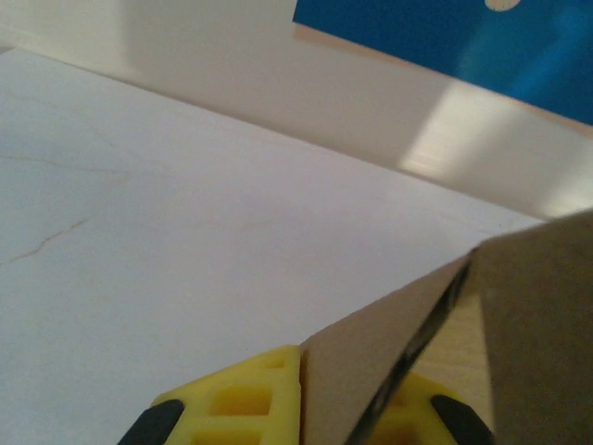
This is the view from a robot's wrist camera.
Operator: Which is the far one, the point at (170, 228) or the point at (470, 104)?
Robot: the point at (470, 104)
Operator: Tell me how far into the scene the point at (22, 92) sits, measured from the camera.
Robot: approx. 37.5 centimetres
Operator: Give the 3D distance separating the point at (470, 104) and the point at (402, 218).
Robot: approx. 15.8 centimetres
